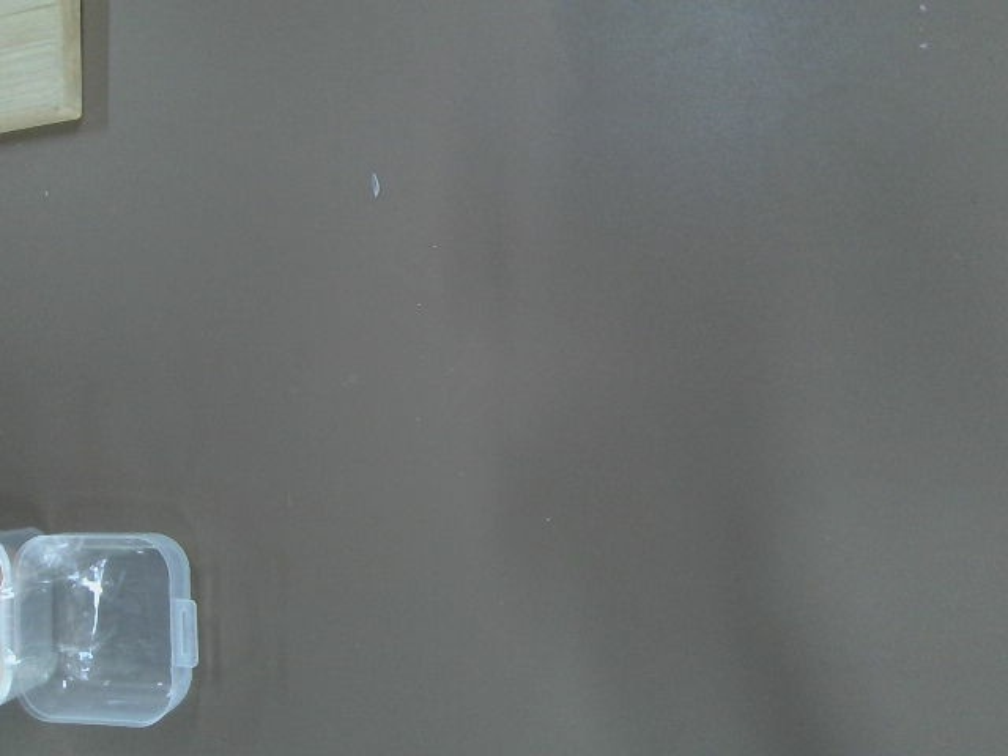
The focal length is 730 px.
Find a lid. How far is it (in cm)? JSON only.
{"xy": [106, 654], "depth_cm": 42.6}
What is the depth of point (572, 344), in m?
0.36
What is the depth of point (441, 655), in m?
0.38
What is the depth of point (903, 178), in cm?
32.2
